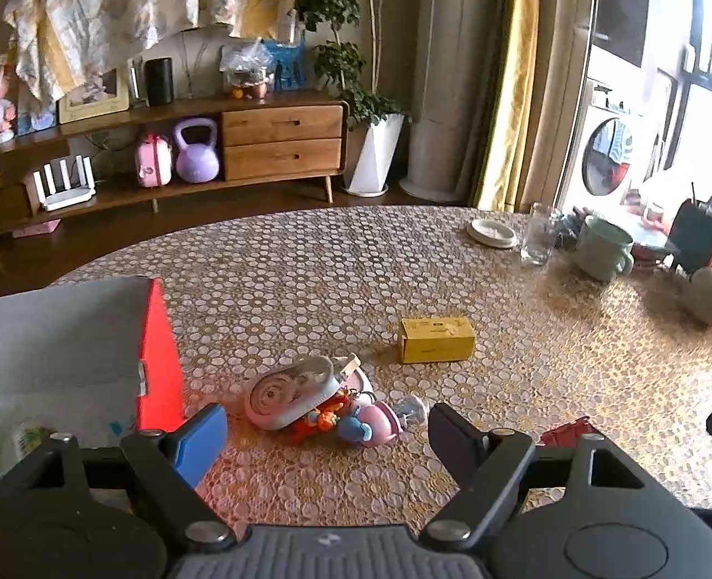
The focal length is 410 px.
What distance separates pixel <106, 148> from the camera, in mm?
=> 1533 mm
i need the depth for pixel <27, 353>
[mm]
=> 272 mm
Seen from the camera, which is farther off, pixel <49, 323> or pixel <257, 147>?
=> pixel <257, 147>
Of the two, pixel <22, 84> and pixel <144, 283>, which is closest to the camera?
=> pixel <144, 283>
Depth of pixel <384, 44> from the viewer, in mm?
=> 1629 mm
